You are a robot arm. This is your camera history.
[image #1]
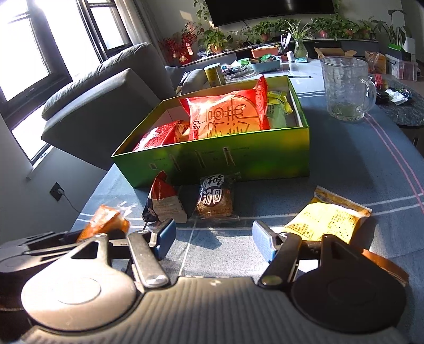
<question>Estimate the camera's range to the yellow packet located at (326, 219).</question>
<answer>The range from the camera to the yellow packet located at (326, 219) is 5.7 inches.</answer>
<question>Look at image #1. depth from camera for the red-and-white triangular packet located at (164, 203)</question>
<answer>From the lens, the red-and-white triangular packet located at (164, 203) is about 8.2 inches away.</answer>
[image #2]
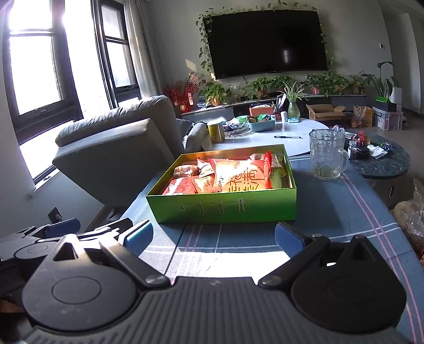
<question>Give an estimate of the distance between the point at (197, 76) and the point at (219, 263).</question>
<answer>distance from the point at (197, 76) to the point at (219, 263) is roughly 94.1 inches</answer>
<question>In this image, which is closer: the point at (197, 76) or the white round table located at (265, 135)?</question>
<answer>When the point at (197, 76) and the white round table located at (265, 135) are compared by distance to the camera, the closer is the white round table located at (265, 135).</answer>
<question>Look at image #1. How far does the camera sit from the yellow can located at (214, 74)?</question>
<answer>The range from the camera to the yellow can located at (214, 74) is 31.8 inches.</answer>
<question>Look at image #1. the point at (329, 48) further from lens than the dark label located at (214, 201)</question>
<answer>Yes</answer>
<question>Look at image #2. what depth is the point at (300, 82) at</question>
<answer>The picture puts the point at (300, 82) at a depth of 83.4 inches.</answer>
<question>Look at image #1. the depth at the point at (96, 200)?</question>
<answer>The camera is separated from the point at (96, 200) by 11.9 inches.</answer>
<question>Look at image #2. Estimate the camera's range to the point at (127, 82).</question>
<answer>From the lens, the point at (127, 82) is about 75.4 inches away.</answer>
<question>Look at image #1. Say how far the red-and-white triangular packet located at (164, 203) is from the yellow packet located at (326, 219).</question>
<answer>Taking depth into account, the red-and-white triangular packet located at (164, 203) and the yellow packet located at (326, 219) are 6.3 inches apart.</answer>
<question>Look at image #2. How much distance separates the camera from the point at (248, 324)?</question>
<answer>The point at (248, 324) sits 1.5 inches from the camera.</answer>
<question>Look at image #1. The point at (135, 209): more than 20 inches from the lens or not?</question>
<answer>No</answer>
